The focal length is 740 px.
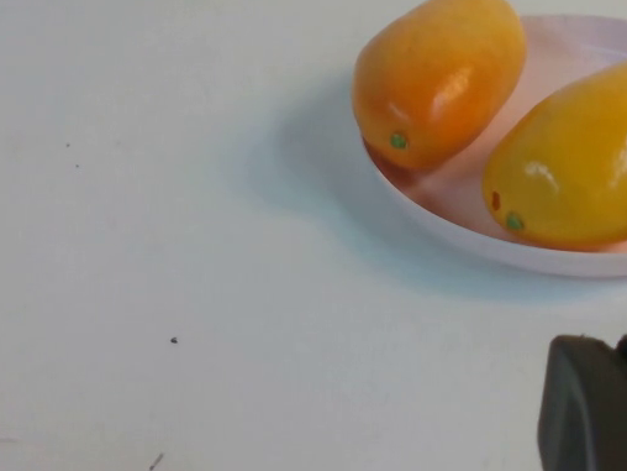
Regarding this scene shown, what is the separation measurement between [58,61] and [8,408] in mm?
266

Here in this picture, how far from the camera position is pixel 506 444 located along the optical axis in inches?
9.29

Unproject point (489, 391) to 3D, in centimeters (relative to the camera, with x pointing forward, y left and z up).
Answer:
(25.1, -5.9, -5.2)

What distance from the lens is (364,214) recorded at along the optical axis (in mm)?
326

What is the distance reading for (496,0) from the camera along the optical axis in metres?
0.347

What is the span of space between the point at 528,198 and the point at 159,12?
324mm

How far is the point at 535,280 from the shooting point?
0.287m

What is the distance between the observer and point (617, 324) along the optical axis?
0.266 metres

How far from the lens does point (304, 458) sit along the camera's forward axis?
0.789ft

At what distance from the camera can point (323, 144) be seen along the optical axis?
370 mm

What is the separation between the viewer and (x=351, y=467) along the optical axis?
23.6cm

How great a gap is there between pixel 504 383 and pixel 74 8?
41.4cm

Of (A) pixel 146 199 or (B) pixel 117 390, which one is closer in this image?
(B) pixel 117 390

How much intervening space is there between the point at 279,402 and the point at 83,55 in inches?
11.91

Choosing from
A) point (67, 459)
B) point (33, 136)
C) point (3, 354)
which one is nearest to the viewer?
point (67, 459)

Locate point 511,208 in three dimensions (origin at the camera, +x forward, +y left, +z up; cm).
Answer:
(28.0, -7.4, 1.0)

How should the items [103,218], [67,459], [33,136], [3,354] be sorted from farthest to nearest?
[33,136], [103,218], [3,354], [67,459]

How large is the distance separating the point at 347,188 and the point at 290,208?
0.028 m

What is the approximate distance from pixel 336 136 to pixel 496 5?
0.316 ft

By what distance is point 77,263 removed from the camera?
1.062 feet

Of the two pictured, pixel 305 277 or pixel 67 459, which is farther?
pixel 305 277

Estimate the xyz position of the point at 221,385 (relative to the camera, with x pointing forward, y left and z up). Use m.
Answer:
(0.266, 0.033, -0.053)
